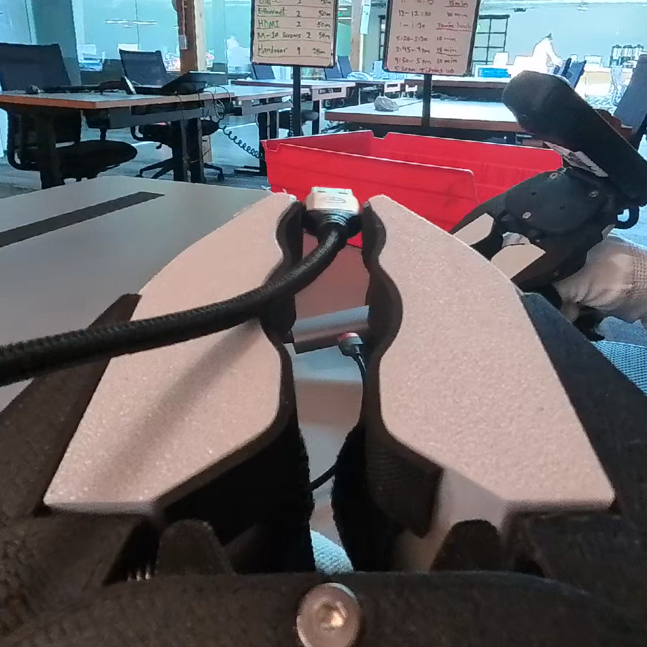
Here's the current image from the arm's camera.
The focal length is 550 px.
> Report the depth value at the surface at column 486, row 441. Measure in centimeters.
roughly 7.2cm
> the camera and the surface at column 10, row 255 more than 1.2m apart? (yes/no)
no
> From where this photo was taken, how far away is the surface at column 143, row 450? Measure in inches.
roughly 2.8in
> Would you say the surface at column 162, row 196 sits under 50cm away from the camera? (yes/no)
no
